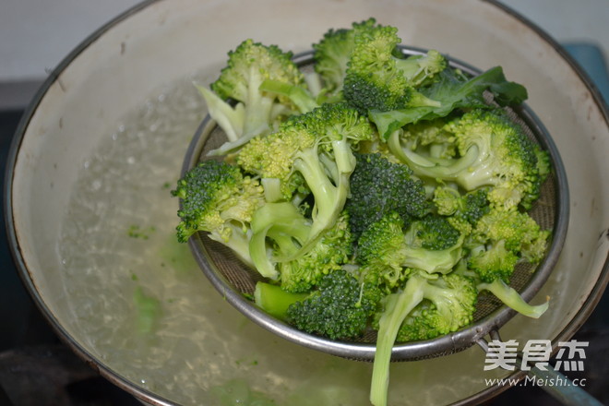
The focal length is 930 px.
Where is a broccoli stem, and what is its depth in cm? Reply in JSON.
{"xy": [322, 190], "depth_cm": 46.0}
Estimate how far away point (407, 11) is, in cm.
59.5
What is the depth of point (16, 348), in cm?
52.4
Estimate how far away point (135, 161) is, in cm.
59.2
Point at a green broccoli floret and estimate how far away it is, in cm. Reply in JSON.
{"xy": [313, 170], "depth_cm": 46.3}
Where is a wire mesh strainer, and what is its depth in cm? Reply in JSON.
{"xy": [365, 346], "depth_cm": 46.5}
